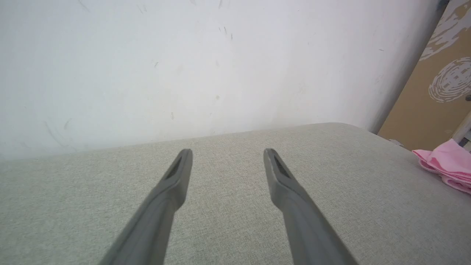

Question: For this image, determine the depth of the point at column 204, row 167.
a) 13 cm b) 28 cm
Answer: b)

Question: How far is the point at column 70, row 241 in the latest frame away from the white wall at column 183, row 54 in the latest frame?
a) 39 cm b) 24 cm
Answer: a)

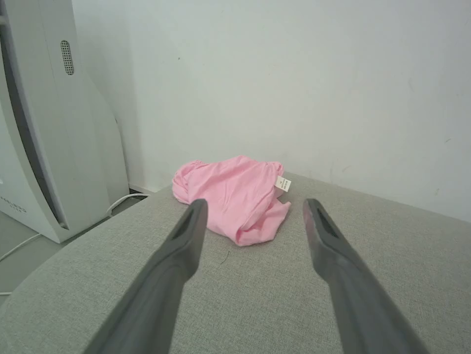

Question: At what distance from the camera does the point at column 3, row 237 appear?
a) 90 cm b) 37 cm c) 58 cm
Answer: a)

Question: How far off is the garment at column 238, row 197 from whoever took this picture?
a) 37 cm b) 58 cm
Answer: a)

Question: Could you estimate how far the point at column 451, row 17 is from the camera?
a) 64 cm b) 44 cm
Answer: b)

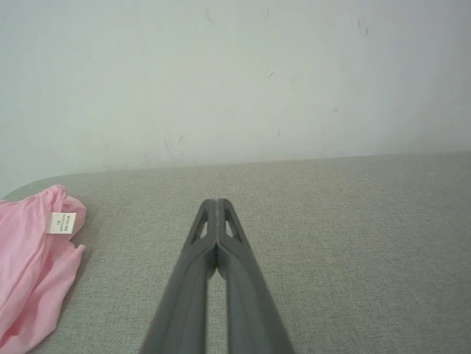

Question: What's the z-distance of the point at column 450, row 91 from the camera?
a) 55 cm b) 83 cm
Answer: a)

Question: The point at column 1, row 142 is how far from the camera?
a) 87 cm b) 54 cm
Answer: b)

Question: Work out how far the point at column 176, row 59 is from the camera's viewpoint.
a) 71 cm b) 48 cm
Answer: b)

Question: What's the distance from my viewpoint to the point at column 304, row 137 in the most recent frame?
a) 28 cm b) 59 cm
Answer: b)

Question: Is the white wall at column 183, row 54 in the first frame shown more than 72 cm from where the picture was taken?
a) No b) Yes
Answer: a)

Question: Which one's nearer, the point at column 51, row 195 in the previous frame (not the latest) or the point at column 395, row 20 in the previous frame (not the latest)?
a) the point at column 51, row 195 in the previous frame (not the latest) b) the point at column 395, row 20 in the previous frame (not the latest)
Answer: b)

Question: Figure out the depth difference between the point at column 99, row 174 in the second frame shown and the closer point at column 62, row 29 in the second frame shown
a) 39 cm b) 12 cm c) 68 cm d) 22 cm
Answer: d)

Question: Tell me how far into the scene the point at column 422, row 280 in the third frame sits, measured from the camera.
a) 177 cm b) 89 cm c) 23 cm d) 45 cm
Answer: c)

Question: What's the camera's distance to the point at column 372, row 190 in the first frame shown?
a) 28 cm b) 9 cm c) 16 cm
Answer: a)

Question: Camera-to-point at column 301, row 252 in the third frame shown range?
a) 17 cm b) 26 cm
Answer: b)

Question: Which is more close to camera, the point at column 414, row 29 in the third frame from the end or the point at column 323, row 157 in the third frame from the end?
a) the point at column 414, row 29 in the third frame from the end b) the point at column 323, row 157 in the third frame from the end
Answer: b)

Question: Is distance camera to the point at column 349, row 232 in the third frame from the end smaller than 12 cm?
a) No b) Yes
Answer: a)

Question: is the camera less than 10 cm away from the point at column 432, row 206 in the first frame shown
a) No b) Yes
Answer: a)

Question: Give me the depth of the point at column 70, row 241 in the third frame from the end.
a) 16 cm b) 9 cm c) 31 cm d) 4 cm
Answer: a)

